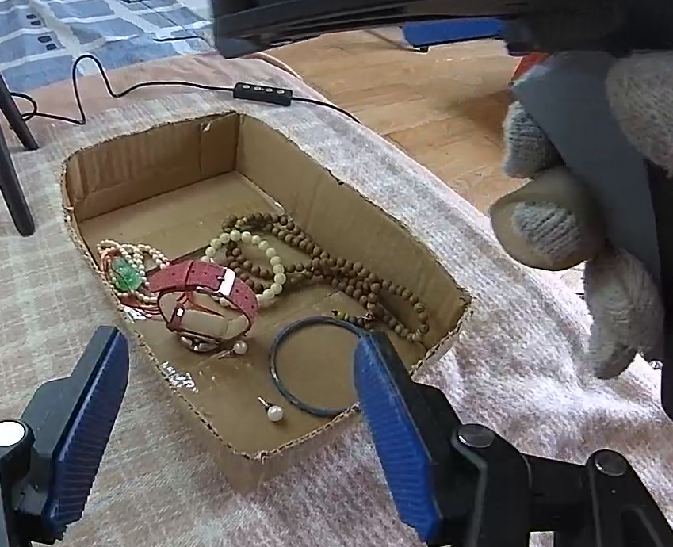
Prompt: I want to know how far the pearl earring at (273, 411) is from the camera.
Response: 26.7 cm

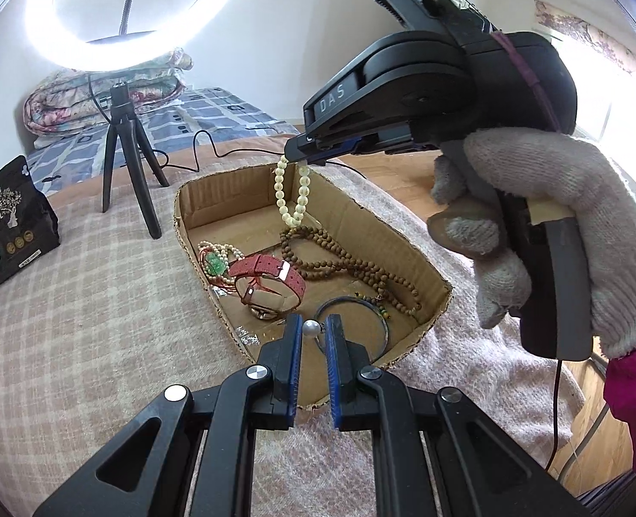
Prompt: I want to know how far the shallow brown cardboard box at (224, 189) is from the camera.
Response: 29.6 cm

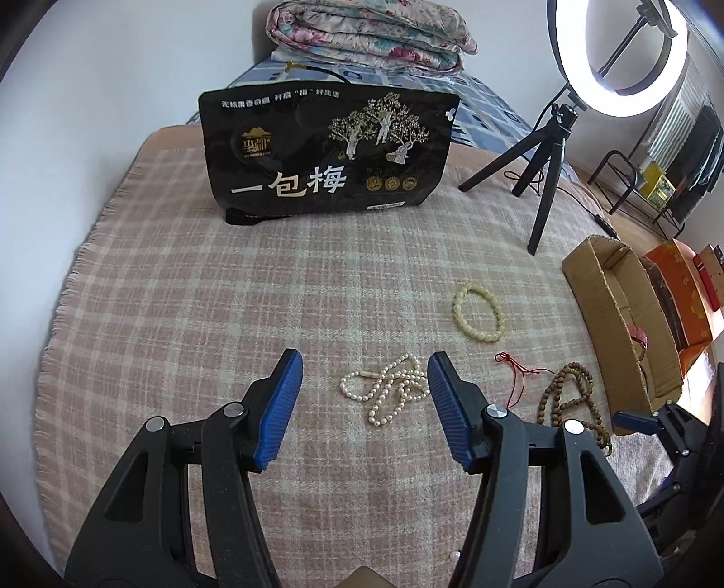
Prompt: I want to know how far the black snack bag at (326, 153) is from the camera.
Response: 23.3 cm

